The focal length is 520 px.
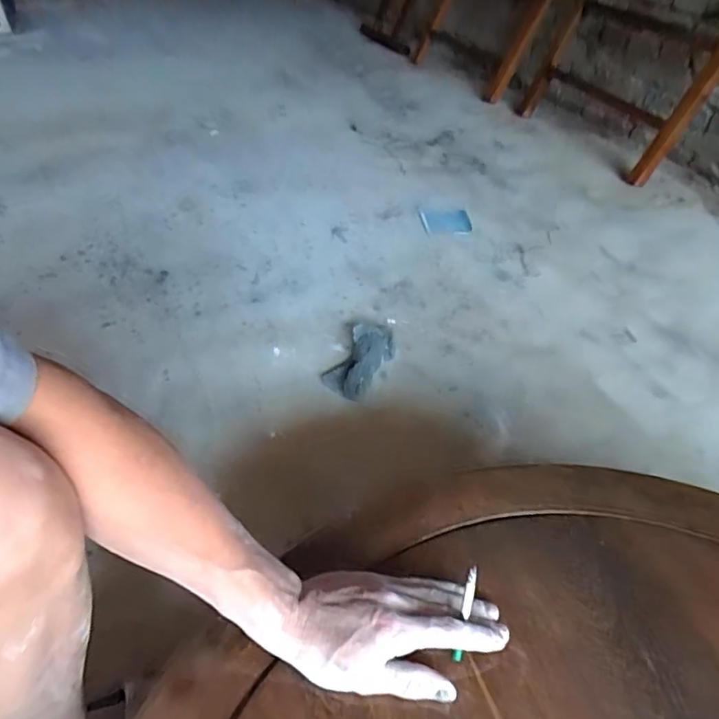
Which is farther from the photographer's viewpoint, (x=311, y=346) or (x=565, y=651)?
(x=311, y=346)

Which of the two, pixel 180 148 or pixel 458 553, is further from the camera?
pixel 180 148

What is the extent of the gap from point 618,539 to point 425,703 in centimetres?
23.1

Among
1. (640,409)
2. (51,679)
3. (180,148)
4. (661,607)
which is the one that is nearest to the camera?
(51,679)

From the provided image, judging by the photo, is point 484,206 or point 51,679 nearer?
point 51,679

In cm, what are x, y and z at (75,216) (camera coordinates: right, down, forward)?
(-75.3, -38.0, 139.0)

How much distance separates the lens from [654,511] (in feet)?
1.66

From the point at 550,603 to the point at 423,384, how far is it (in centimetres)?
54.7

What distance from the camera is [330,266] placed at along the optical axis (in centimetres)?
127.9

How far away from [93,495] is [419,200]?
48.33 inches

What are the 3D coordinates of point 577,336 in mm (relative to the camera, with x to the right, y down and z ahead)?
(442, -47, 1066)

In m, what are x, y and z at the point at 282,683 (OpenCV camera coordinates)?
(-0.058, 0.245, 0.397)

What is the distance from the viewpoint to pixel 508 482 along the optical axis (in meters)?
0.53

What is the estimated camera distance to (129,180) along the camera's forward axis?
154.4cm

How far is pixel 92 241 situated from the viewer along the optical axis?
4.136ft

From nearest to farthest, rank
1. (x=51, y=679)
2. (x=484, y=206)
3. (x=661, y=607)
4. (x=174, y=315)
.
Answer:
(x=51, y=679) < (x=661, y=607) < (x=174, y=315) < (x=484, y=206)

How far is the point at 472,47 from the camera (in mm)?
2430

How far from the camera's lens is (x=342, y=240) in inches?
50.95

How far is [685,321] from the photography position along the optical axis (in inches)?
42.40

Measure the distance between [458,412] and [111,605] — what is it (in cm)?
59.2

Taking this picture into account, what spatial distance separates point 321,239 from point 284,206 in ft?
0.59

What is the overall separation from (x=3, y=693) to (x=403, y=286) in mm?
979

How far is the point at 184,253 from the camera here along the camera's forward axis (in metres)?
1.23
